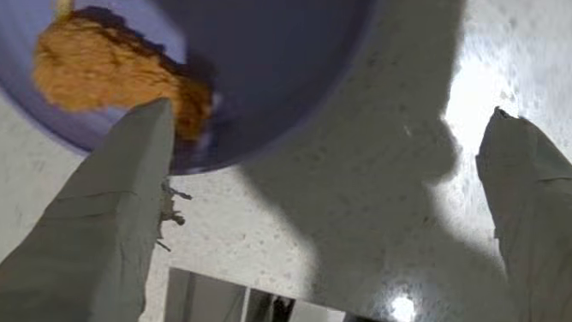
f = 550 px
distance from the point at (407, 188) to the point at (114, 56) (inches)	5.8
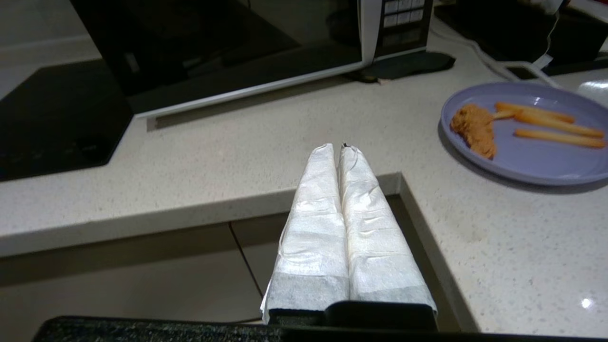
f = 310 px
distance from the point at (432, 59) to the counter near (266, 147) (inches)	13.0
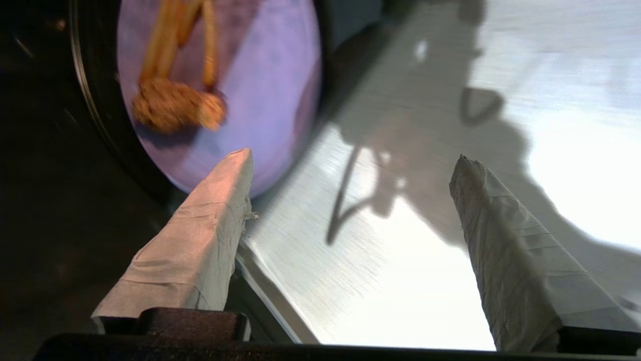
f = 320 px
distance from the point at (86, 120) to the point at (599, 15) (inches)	17.3
